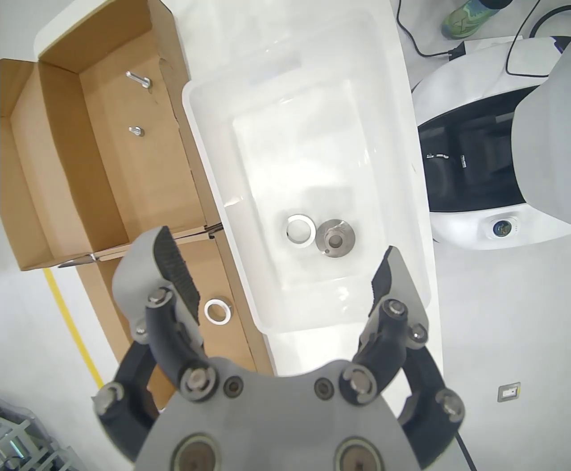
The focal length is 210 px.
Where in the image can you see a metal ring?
[299, 229]

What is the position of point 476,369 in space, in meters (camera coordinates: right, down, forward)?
(1.078, 0.716, 1.072)

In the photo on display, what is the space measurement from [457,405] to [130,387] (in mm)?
104

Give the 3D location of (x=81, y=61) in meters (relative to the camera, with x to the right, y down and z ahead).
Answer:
(-0.320, -0.287, 0.310)

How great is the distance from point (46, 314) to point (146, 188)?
2.164 m

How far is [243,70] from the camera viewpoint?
0.702 feet

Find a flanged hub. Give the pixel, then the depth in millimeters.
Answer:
[336,239], 299 millimeters

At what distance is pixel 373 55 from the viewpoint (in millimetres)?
208

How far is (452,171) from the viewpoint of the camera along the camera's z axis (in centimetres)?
67.1

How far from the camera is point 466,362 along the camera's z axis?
1.074m

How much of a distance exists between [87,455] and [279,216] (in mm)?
3680

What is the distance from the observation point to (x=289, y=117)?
0.292 m

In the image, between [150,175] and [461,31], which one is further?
[461,31]

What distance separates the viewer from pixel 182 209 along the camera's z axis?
349 millimetres

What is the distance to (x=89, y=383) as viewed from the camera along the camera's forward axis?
1.664 meters

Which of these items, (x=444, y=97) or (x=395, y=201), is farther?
(x=444, y=97)

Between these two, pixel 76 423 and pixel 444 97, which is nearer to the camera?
pixel 444 97

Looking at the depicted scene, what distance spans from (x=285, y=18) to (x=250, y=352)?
18.65 inches

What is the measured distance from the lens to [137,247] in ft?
0.303
